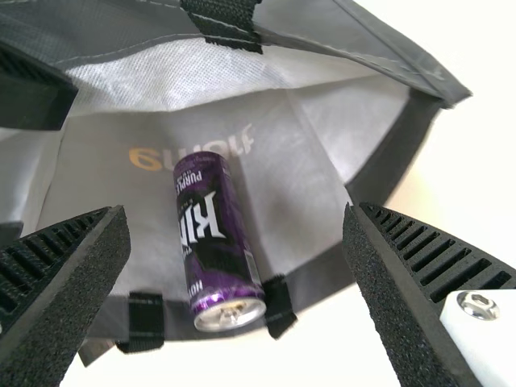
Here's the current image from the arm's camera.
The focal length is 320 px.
The estimated width of the purple can is 50 millimeters.
The longest measurement of the purple can is around 156 millimeters.
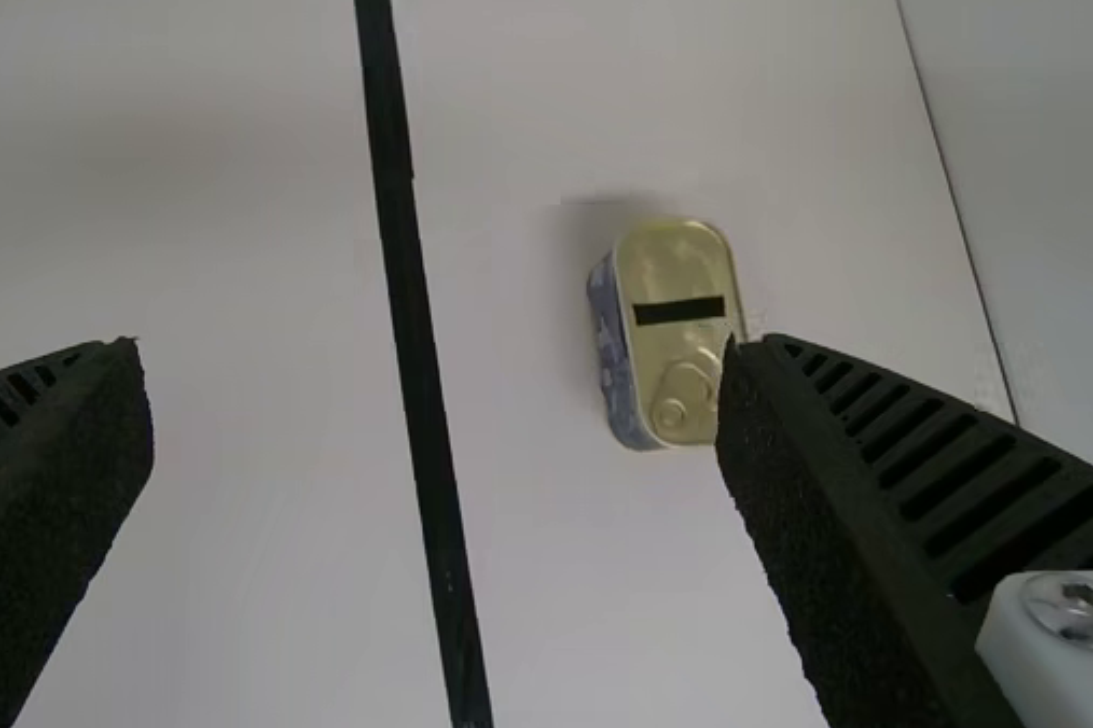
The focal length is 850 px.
The estimated width of the tin is 66 millimeters.
The longest measurement of the tin is around 100 millimeters.
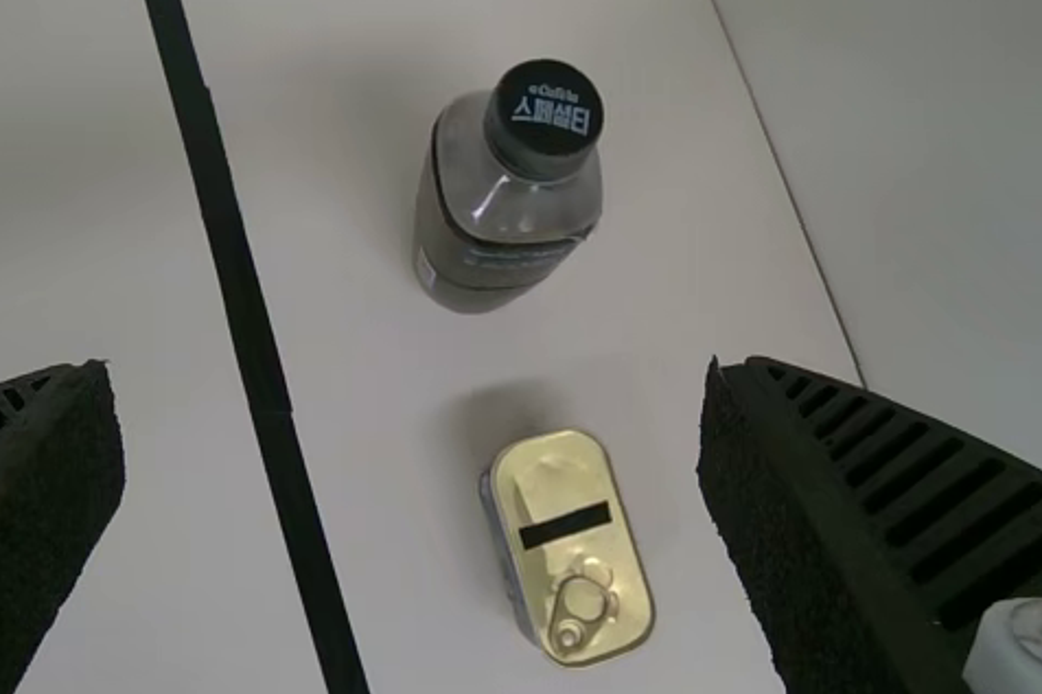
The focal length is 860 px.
The estimated width of the SPAM tin is 58 millimeters.
The longest measurement of the SPAM tin is around 99 millimeters.
